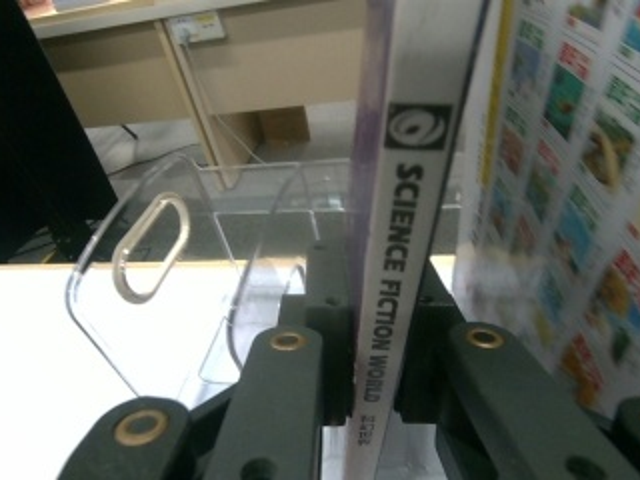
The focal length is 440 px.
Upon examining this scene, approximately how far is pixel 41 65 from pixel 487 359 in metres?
1.49

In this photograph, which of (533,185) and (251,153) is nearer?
(533,185)

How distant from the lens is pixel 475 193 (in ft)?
0.82

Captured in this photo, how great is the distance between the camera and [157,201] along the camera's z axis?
268 millimetres

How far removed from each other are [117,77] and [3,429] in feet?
4.85

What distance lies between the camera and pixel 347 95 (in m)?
1.44

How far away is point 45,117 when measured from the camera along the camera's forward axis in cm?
129.0

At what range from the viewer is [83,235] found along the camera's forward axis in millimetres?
1541

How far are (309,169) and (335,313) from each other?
0.22 meters

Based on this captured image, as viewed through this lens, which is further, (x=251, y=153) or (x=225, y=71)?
(x=251, y=153)

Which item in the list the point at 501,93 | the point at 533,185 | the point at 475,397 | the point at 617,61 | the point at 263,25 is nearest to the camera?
the point at 475,397

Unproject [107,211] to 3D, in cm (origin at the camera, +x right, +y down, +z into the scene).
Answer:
(-74.9, -10.2, 152.9)

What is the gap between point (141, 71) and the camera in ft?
4.91

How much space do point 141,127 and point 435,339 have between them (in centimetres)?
264.3

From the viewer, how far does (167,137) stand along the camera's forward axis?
2258mm

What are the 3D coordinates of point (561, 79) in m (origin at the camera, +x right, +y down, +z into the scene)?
(0.084, -0.056, 0.150)

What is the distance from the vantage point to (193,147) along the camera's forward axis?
2098 millimetres

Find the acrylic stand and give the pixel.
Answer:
[149,249]
